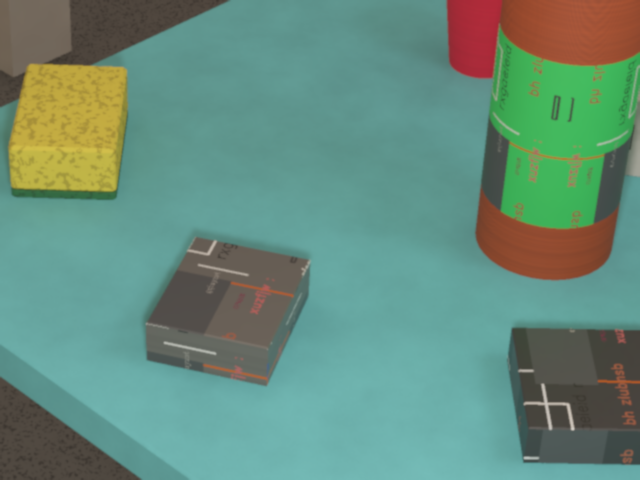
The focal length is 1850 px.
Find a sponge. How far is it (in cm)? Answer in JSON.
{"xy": [69, 132], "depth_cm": 118.9}
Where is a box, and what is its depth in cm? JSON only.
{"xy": [228, 311], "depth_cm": 106.4}
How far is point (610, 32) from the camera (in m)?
1.048
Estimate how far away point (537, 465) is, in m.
1.014
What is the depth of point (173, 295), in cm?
107.4
